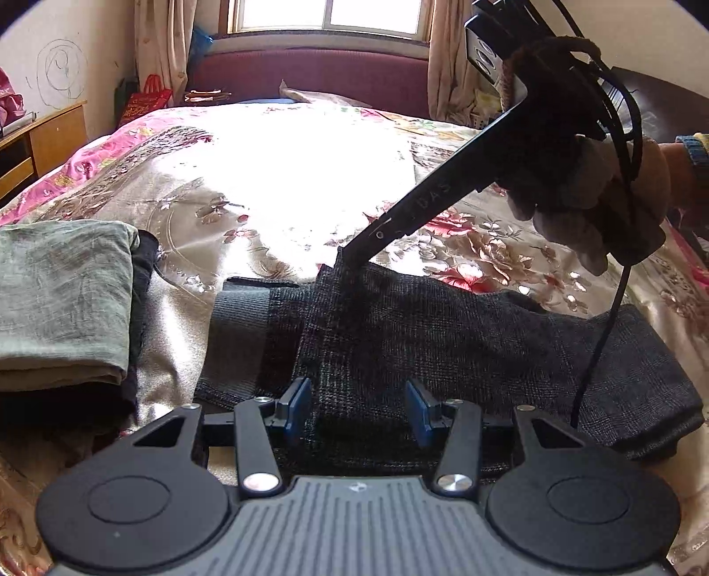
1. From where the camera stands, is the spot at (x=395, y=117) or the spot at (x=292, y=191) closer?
the spot at (x=292, y=191)
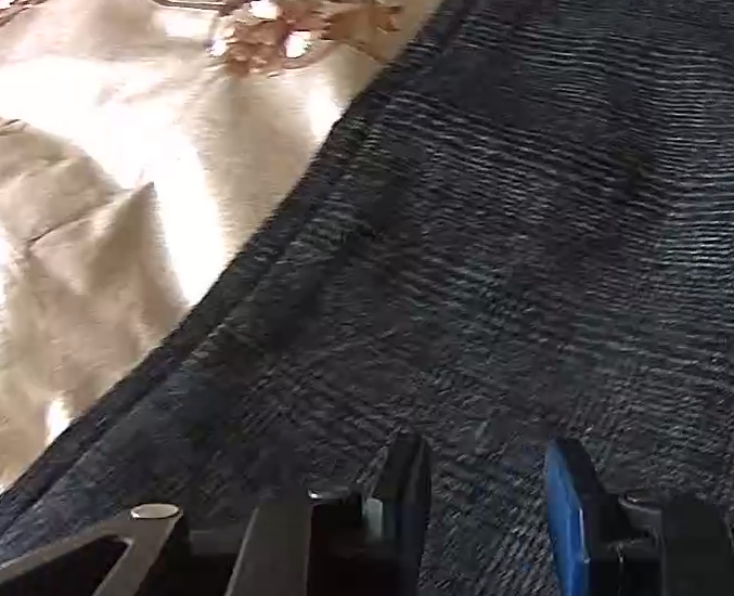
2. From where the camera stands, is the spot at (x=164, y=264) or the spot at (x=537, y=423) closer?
the spot at (x=537, y=423)
